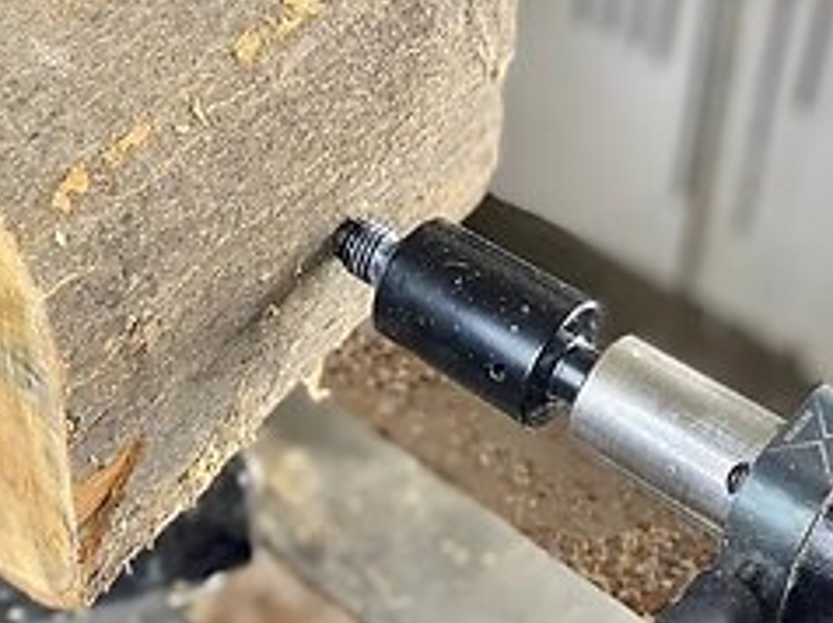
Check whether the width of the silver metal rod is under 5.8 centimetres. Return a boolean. True
